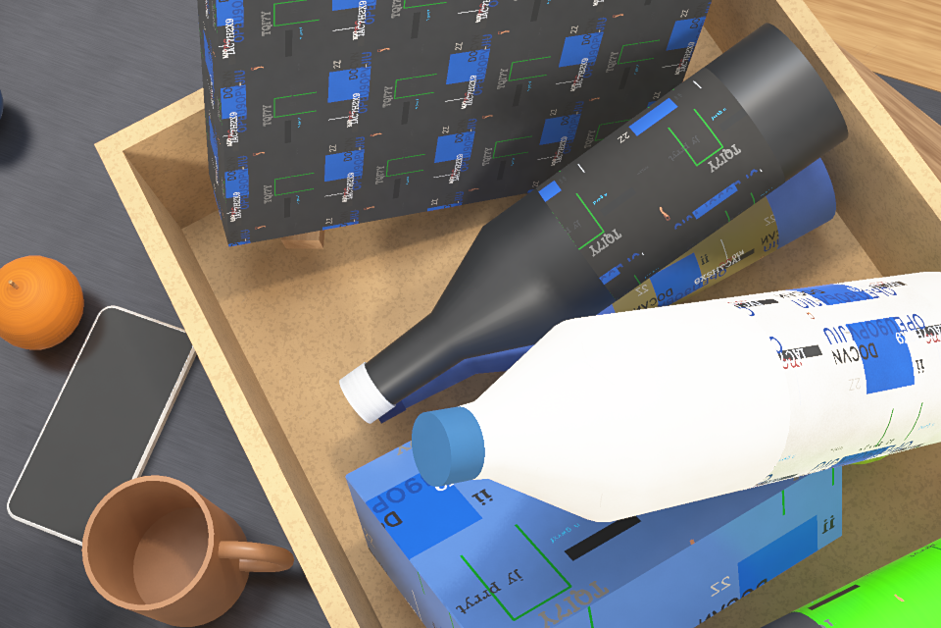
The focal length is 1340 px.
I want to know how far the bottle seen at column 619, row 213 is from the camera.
27 inches from the camera.
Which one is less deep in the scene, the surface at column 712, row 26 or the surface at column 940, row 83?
The surface at column 712, row 26 is closer.
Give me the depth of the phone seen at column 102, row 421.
It's roughly 33 inches from the lens.
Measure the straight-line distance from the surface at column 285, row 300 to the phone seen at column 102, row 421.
It comes to 5 inches.
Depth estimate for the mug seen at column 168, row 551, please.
32 inches or so.
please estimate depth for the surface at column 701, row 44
36 inches.
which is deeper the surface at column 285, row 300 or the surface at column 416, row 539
The farther one is the surface at column 285, row 300.
